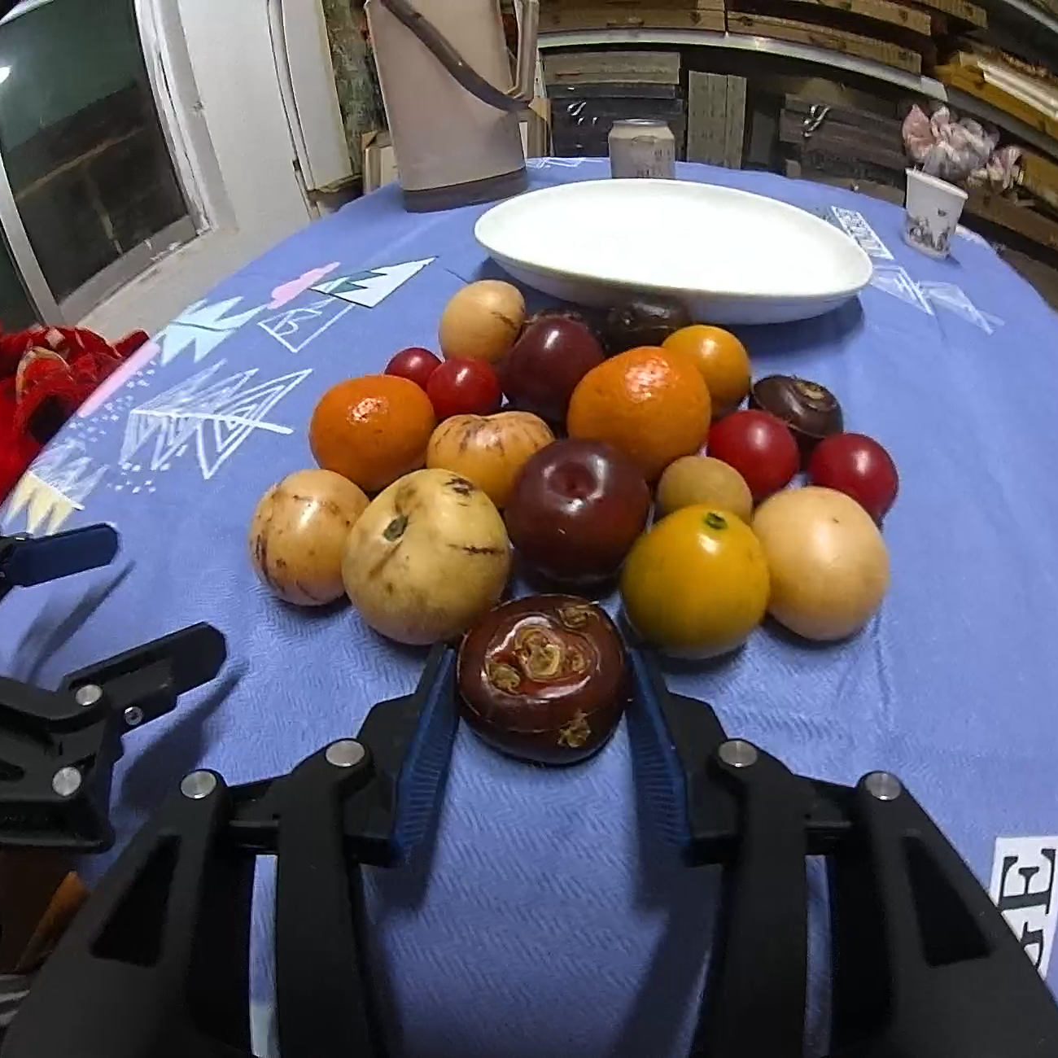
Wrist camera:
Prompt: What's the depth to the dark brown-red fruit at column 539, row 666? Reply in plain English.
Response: The dark brown-red fruit at column 539, row 666 appears at a camera distance of 10.7 centimetres.

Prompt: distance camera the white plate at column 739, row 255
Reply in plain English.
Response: From the lens, the white plate at column 739, row 255 is about 29.2 centimetres away.

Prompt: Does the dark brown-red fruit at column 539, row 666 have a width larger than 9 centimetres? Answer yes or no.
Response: No.

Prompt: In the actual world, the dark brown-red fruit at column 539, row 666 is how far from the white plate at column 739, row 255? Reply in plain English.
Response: The distance from the dark brown-red fruit at column 539, row 666 to the white plate at column 739, row 255 is 32.5 centimetres.

